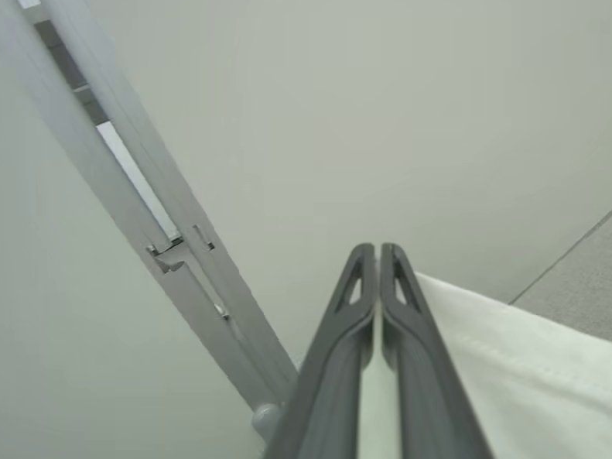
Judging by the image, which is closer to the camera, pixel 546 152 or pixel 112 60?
pixel 112 60

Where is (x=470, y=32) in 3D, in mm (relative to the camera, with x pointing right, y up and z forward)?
(261, 318, 570)

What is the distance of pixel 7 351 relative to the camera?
0.43 meters

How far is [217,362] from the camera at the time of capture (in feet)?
1.68

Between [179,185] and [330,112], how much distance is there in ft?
0.70

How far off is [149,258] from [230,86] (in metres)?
0.22

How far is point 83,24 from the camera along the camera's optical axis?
407mm

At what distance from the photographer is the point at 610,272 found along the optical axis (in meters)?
0.30

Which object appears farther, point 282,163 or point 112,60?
point 282,163

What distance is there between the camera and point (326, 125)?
0.51 metres

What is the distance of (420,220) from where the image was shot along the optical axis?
590 mm

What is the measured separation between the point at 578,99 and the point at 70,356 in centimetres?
93.9

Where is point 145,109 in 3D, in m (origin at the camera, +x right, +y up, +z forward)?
(-0.172, 0.131, 0.437)

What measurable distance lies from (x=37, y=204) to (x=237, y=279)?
0.22 m

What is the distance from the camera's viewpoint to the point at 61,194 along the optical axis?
42.3cm

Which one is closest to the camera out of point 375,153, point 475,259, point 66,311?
point 66,311

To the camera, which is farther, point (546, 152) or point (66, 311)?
point (546, 152)

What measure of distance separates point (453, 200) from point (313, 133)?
0.27 metres

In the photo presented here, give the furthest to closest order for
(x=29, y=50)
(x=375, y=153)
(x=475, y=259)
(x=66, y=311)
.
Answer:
(x=475, y=259)
(x=375, y=153)
(x=66, y=311)
(x=29, y=50)

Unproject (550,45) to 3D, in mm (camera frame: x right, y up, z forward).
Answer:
(455, 347, 640)

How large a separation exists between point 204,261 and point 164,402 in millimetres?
185

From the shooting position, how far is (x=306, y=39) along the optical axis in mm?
483

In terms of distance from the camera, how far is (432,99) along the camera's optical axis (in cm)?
56.4
